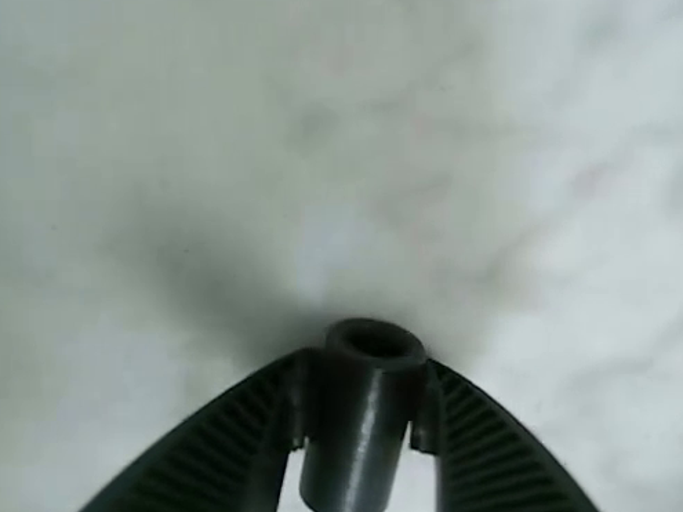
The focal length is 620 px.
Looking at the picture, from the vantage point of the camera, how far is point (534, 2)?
0.09 m

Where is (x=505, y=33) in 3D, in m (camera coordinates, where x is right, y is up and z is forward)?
(0.024, 0.033, 0.093)

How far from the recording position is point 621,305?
0.355 feet

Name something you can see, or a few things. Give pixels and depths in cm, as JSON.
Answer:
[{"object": "short black plastic sleeve", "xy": [355, 454], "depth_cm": 11.0}, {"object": "white bench", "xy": [111, 101], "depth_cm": 9.7}]

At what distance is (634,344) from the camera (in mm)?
111

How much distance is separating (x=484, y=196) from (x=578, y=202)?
0.61 inches

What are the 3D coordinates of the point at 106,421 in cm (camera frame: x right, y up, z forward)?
(-4.4, -3.1, 11.7)

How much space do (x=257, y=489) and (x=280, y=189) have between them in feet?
0.15

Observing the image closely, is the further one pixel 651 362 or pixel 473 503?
pixel 651 362

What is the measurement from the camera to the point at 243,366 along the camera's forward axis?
11.3 cm

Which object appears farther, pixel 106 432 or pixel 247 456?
pixel 106 432

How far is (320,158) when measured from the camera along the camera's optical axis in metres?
0.10

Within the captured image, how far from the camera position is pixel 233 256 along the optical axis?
0.346 ft

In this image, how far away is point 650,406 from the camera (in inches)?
4.54

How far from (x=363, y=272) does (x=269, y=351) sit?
0.02m

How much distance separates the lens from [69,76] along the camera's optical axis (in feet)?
0.31

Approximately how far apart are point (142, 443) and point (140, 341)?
0.072 ft
